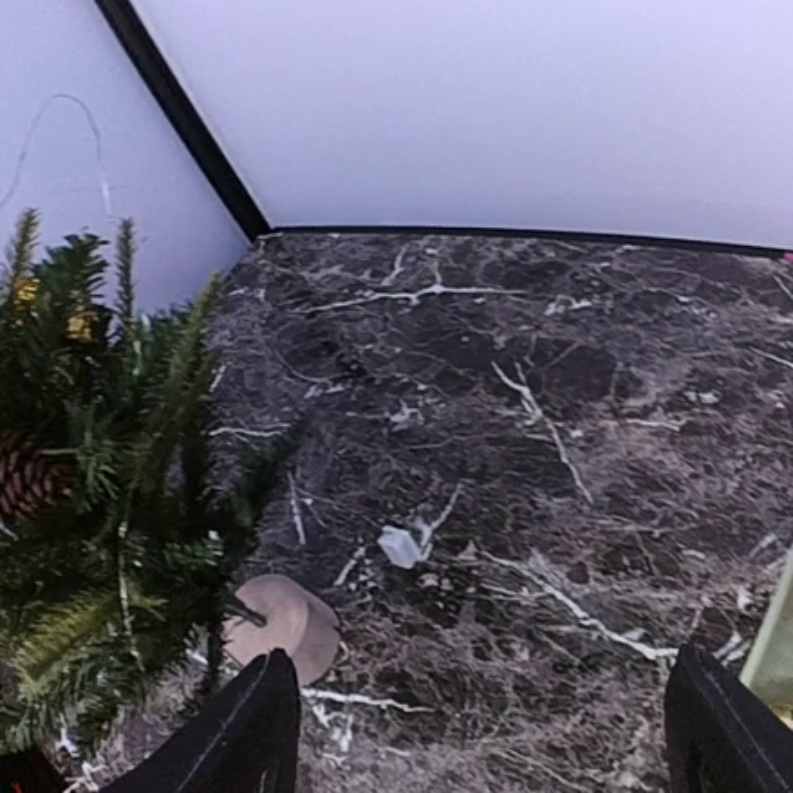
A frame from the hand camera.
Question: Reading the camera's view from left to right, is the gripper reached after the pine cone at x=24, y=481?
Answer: yes

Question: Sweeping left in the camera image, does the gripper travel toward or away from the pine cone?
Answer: toward

